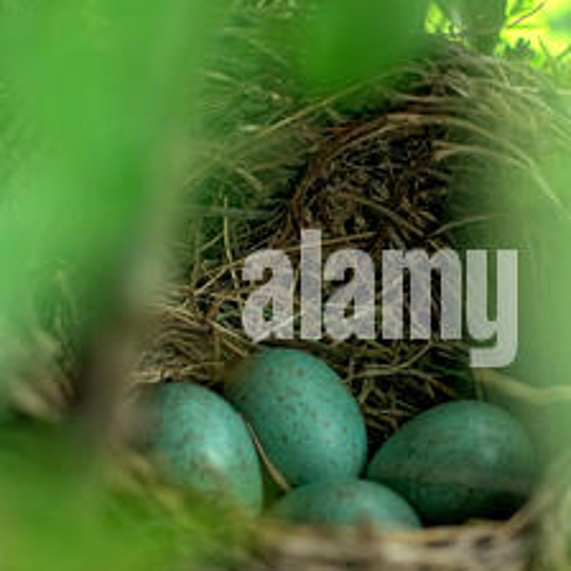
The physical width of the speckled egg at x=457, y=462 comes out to 20 millimetres.
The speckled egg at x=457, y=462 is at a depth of 337 millimetres.
